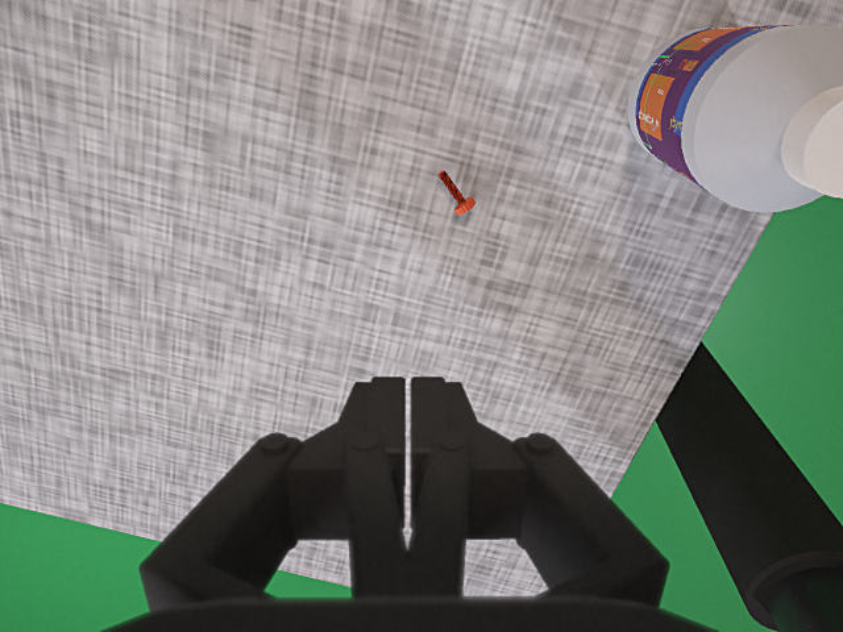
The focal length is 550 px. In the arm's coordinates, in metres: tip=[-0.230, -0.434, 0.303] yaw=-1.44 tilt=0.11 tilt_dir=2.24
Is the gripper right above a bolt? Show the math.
Bolt: at (456, 194)
Where the gripper would land: (444, 184)
Error right in the picture ≈ 0.007 m
Error up in the picture ≈ -0.003 m
Picture right, in the arm's axes = (cos(yaw), sin(yaw)) = (cos(-1.44), sin(-1.44)) = (0.130, -0.991)
Picture up, in the arm's axes = (-sin(yaw), cos(yaw)) = (0.991, 0.130)
Move = error right · picture right + error up · picture up = 0.007 · (0.130, -0.991) + (-0.003) · (0.991, 0.130) = (-0.002, -0.007) m
Target = tip + move = (-0.230, -0.434) + (-0.002, -0.007) = (-0.232, -0.441) m
Length of the move = √((-0.002)² + (-0.007)²) = 0.007 m
Lined up (within 0.02 m)? 0.007 < 0.02, so yes
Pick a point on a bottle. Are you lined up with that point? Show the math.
Bottle: at (747, 112)
Where the gripper would land: (444, 184)
Error right in the picture ≈ 0.101 m
Error up in the picture ≈ 0.052 m
Picture right, in the arm's axes = (cos(yaw), sin(yaw)) = (cos(-1.44), sin(-1.44)) = (0.130, -0.991)
Picture up, in the arm's axes = (-sin(yaw), cos(yaw)) = (0.991, 0.130)
Move = error right · picture right + error up · picture up = 0.101 · (0.130, -0.991) + 0.052 · (0.991, 0.130) = (0.065, -0.093) m
Target = tip + move = (-0.230, -0.434) + (0.065, -0.093) = (-0.165, -0.527) m
Length of the move = √(0.065² + (-0.093)²) = 0.113 m
Lined up (within 0.02 m)? 0.113 ≥ 0.02, so no
